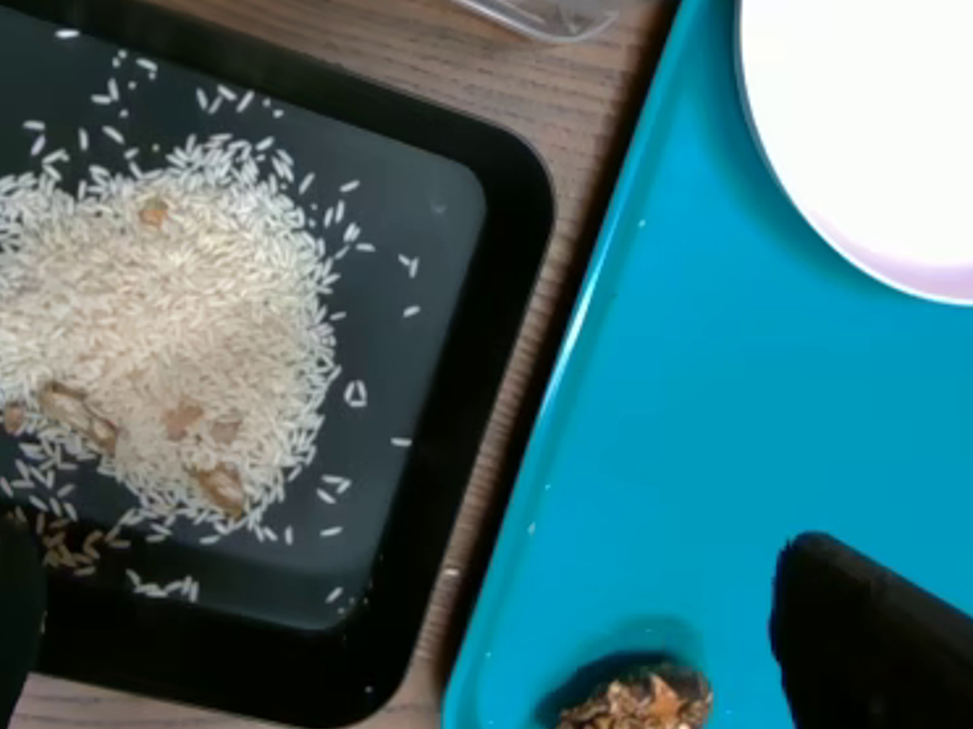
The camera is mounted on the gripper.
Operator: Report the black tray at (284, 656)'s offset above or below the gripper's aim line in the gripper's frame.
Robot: down by 16.4 cm
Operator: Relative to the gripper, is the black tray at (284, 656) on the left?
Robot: yes
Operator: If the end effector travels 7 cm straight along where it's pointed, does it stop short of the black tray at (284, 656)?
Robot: yes
